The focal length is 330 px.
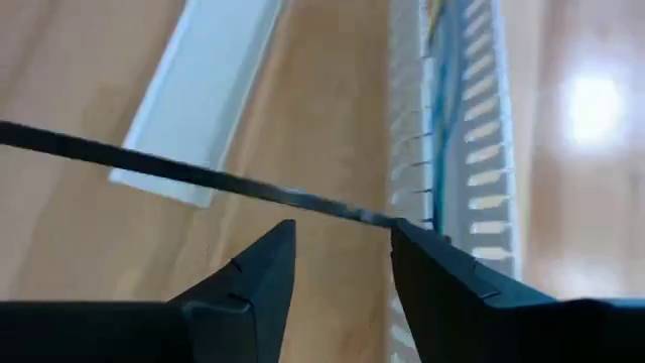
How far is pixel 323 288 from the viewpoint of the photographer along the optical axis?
17.1 cm

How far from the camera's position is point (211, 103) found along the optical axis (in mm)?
191

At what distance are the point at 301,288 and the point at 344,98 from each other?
11.9 centimetres

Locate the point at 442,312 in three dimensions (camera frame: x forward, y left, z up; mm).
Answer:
(70, -26, -28)

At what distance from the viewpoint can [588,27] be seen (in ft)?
0.847

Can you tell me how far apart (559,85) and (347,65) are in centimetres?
16.4

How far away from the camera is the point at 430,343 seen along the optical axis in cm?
7.7

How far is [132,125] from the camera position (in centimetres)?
17.8

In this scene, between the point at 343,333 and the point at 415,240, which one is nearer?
the point at 415,240

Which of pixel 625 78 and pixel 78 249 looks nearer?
pixel 78 249

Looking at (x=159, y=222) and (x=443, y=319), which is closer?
(x=443, y=319)

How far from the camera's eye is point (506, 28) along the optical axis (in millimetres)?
243

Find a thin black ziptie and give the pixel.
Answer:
[202, 173]

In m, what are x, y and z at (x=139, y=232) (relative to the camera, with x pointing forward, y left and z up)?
(0.170, 0.095, -0.027)

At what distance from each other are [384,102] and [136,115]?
0.149 m

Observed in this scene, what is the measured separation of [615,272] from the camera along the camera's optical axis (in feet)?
0.703

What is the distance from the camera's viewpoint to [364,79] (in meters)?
0.215

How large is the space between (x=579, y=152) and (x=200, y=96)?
0.858 feet
